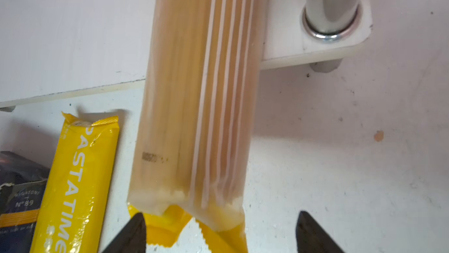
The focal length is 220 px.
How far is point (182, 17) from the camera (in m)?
0.128
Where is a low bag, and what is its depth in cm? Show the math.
Location: (73, 191)
Opposite edges: (43, 198), (104, 214)
Size in the image = √((104 - 43)² + (214 - 198)²) = 63 px
True size ≈ 7.2 cm
Depth = focal length · true size / size in the image = 220 · 7.2 / 63 = 25.1 cm
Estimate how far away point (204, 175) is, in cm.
10.4
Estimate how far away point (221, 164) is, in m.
0.107
